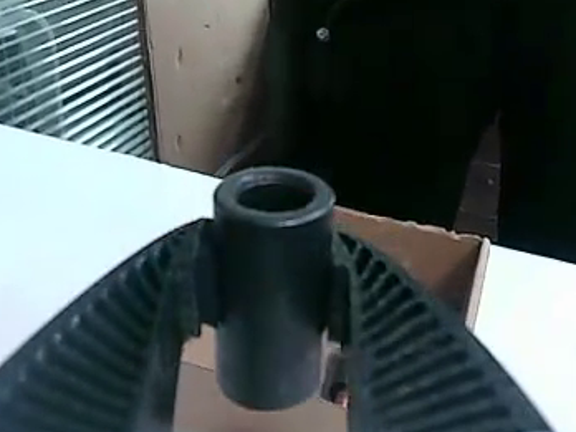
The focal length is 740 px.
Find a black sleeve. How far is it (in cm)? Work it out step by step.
Pixel: (275, 303)
Opposite edges: (267, 168), (267, 411)
Size in the image = 411 - 168 = 243 px
True size ≈ 4.6 cm
Distance from the camera = focal length * true size / size in the image = 740 * 4.6 / 243 = 14.0 cm
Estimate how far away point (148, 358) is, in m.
0.100
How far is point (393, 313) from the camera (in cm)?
11.1
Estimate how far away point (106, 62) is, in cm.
116.9
